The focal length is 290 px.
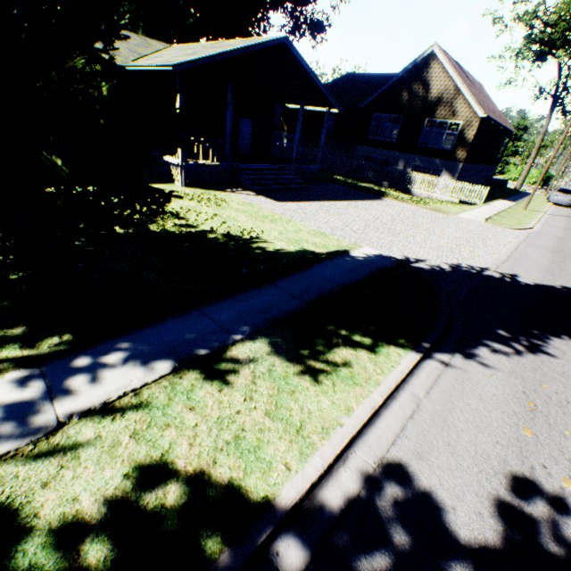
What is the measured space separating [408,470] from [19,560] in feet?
11.4

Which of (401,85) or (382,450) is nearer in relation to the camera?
(382,450)

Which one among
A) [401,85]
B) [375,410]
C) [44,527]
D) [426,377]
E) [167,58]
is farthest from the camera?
[401,85]

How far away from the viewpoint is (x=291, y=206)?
511 inches

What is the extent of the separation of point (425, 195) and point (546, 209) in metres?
10.6

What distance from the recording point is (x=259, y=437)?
123 inches

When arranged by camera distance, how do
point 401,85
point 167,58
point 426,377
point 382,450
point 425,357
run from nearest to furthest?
point 382,450
point 426,377
point 425,357
point 167,58
point 401,85

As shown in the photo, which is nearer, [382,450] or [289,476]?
[289,476]

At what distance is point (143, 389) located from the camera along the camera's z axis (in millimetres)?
3459

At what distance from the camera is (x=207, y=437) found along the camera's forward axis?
3.05m

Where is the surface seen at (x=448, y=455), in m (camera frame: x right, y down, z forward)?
(1.93, 2.01, 3.38)

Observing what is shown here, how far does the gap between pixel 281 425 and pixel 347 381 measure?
1206 mm

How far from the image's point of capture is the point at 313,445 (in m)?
3.14

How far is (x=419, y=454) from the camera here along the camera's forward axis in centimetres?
334

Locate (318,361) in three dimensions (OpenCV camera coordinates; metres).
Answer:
(0.50, 1.15, 4.30)

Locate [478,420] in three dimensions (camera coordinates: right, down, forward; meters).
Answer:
(2.63, 1.84, 3.89)

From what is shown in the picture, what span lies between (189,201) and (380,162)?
22.9 metres

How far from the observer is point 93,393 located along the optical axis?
3.33 m

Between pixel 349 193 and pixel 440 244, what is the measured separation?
8.78m

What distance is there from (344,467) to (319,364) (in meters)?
1.41

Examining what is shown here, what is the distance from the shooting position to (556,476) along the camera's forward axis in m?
3.33

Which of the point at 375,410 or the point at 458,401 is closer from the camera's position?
the point at 375,410

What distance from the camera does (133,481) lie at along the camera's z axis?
2605 mm
